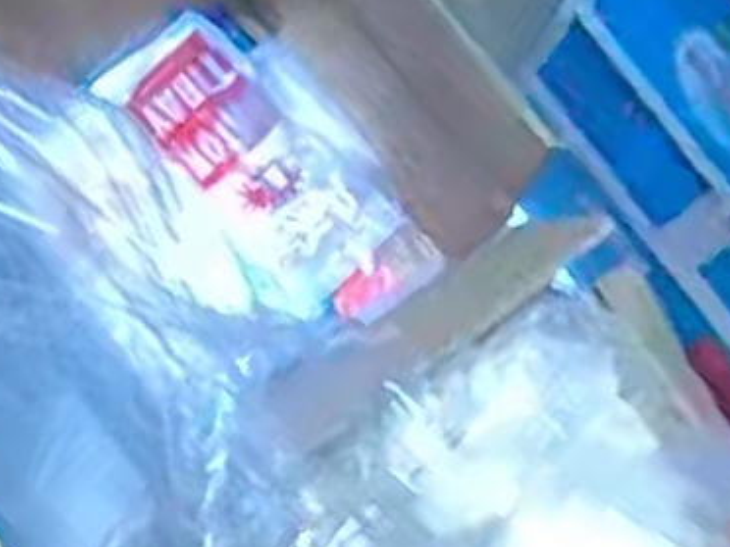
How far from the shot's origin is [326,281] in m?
0.82

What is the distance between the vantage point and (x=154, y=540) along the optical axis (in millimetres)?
465

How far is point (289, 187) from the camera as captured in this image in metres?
0.83

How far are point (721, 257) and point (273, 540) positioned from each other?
32.1 cm

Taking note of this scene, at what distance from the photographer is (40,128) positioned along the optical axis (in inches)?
18.83

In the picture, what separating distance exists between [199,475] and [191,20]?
423 mm

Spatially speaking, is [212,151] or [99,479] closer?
[99,479]

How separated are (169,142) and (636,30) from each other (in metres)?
0.30

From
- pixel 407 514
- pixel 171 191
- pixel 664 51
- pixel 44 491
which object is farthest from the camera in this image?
pixel 171 191

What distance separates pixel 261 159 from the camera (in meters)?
0.83

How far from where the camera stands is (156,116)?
830mm

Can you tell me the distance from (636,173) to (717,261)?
69 mm

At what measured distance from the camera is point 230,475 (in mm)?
492

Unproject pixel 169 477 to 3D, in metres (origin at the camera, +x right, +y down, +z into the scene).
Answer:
(-0.068, 0.072, 0.474)

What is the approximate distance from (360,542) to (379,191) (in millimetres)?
332

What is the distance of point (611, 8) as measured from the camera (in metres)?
0.66

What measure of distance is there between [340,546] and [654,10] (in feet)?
0.94

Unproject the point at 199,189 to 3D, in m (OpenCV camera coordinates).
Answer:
(-0.100, -0.051, 0.820)

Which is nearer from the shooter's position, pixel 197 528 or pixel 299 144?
pixel 197 528

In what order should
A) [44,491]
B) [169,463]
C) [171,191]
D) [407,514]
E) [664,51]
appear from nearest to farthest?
[44,491]
[169,463]
[407,514]
[664,51]
[171,191]

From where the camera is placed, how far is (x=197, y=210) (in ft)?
2.68

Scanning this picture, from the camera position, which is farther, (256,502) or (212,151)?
(212,151)

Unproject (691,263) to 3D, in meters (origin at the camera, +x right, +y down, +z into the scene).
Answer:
(0.167, -0.005, 0.723)
